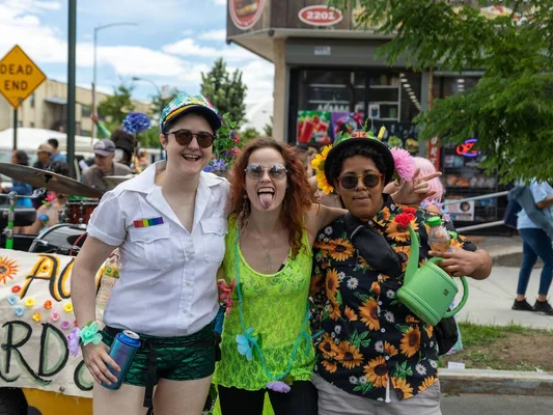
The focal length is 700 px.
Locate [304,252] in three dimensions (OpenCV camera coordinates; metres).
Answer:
(0.12, 0.19, 2.91)

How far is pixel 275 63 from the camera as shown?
1484 centimetres

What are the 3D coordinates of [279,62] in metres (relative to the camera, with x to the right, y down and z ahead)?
(0.06, -3.04, 14.72)

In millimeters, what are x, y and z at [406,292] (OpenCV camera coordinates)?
(474, 309, 2568)

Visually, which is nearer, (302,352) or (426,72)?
(302,352)

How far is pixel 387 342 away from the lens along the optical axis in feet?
8.87

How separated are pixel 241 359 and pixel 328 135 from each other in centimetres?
1198

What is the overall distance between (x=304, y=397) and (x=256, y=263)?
1.89ft

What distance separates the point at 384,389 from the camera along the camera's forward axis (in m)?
2.68

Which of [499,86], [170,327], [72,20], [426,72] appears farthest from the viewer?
[426,72]

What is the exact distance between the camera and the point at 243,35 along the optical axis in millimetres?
14454

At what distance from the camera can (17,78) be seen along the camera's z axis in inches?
410

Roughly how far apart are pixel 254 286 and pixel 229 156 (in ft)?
5.55

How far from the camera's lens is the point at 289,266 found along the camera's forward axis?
2843 millimetres

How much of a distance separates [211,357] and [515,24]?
4259 mm

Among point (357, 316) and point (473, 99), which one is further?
point (473, 99)

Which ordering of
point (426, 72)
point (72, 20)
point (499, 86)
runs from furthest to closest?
point (426, 72) → point (72, 20) → point (499, 86)

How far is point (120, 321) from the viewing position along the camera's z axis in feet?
8.88

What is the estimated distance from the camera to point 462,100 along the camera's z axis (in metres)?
5.63

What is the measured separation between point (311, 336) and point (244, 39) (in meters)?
12.8

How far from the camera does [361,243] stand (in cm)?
277

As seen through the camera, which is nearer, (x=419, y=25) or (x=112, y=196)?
(x=112, y=196)

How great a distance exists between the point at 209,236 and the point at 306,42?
1191 cm
